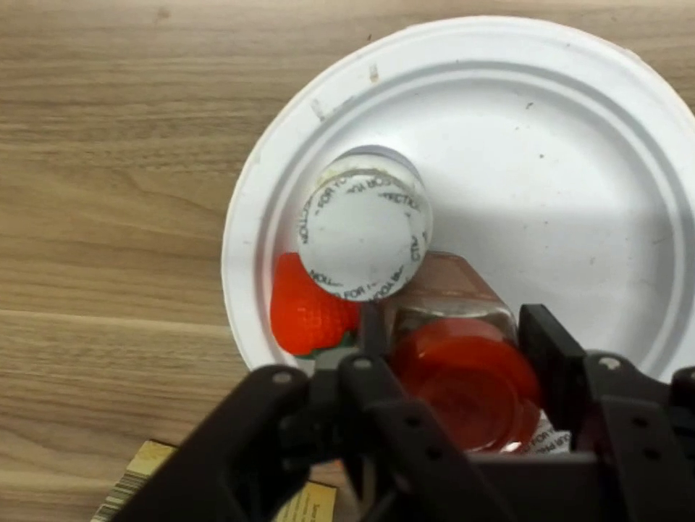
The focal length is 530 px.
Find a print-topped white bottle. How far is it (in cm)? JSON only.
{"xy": [366, 212], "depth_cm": 15.6}
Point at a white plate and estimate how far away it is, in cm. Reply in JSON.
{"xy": [549, 136], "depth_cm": 22.4}
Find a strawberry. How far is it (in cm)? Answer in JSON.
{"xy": [312, 317], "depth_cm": 20.7}
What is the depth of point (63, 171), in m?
0.249
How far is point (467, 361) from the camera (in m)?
0.139
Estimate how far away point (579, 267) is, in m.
0.242
